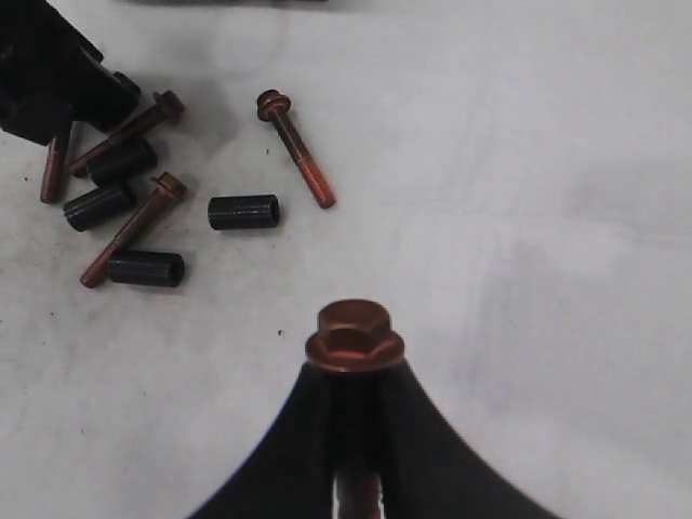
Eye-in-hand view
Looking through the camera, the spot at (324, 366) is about four inches away.
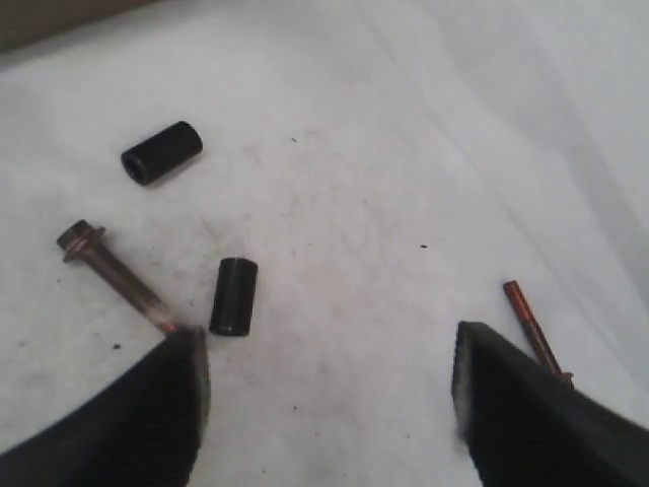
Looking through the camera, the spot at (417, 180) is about twelve inches away.
